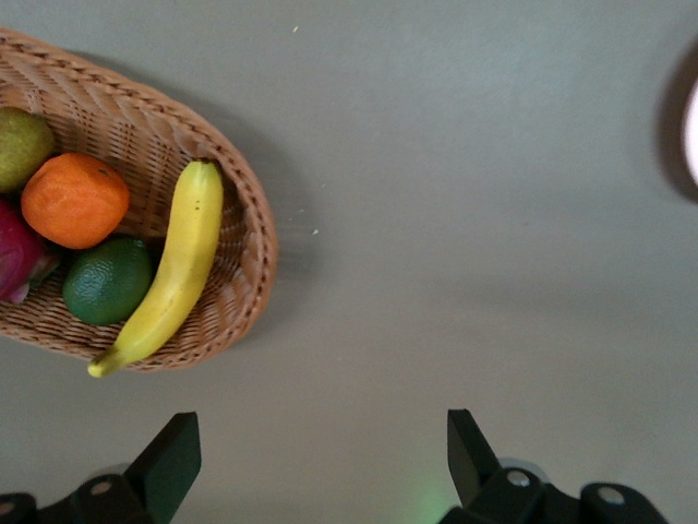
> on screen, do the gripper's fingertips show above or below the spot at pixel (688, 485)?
above
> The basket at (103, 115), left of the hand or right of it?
left
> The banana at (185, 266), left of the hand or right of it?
left
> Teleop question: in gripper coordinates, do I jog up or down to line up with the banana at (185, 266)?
up
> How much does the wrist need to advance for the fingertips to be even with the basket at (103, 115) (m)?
0.209 meters
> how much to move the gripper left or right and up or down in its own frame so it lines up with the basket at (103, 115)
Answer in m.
left 0.196 meters, up 0.162 meters
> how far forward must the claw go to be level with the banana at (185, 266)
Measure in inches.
8.0 inches
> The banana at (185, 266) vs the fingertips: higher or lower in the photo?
higher
